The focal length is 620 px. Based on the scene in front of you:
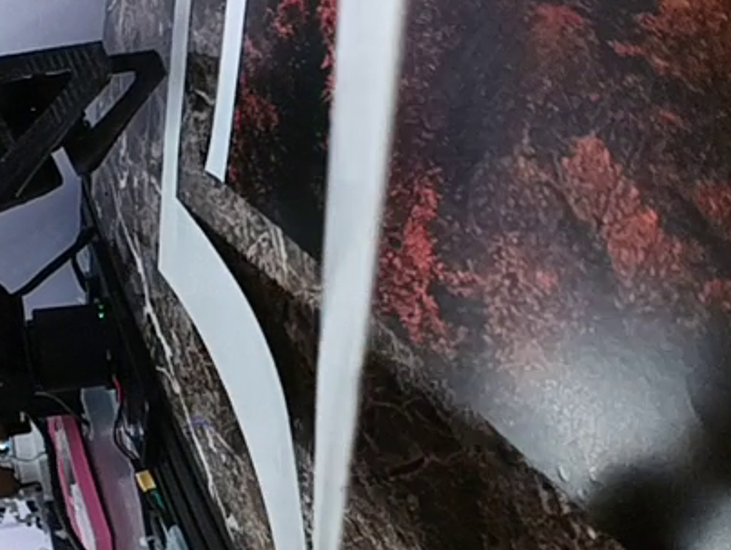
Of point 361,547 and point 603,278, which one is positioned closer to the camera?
point 603,278

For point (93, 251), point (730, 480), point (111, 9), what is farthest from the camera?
point (93, 251)

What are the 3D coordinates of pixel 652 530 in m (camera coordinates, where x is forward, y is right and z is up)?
(0.089, 0.048, -0.041)

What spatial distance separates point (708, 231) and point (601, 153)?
2.3cm

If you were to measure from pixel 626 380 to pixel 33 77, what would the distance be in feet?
0.770

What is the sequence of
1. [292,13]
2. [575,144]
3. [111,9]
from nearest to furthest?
[575,144]
[292,13]
[111,9]

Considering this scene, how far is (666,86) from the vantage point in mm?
83

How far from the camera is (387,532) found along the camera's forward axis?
16.4 centimetres

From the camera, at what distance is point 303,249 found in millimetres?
186

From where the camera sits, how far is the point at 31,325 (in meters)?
0.393

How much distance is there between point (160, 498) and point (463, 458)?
32.4cm

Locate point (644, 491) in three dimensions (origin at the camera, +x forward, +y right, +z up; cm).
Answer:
(9.1, 4.6, -3.5)

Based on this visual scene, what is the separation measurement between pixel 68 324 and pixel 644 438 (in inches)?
15.78

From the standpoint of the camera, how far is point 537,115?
105mm

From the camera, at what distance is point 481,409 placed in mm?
122

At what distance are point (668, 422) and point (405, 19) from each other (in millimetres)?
99

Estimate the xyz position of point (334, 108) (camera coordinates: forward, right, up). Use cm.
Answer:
(16.2, -0.8, 4.4)

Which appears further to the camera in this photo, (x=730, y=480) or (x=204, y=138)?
(x=204, y=138)

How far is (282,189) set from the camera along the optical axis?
0.629 feet

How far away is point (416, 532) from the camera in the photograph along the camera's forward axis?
0.153 metres

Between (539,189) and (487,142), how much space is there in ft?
0.052

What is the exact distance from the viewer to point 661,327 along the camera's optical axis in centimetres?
8.8
